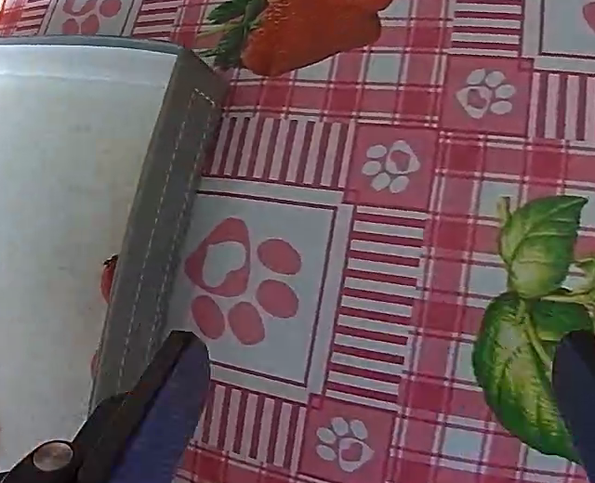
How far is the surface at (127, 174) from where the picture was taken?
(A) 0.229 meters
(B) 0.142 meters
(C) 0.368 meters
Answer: (A) 0.229 meters
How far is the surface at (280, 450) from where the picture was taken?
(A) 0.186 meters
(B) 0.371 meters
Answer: (A) 0.186 meters
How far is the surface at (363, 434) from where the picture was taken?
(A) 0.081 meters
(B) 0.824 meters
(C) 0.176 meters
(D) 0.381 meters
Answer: (C) 0.176 meters
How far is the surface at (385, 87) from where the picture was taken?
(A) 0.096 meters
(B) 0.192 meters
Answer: (B) 0.192 meters
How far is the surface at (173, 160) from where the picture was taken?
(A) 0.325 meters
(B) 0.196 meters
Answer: (B) 0.196 meters
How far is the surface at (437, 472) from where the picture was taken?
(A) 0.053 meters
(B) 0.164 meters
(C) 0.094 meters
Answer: (B) 0.164 meters
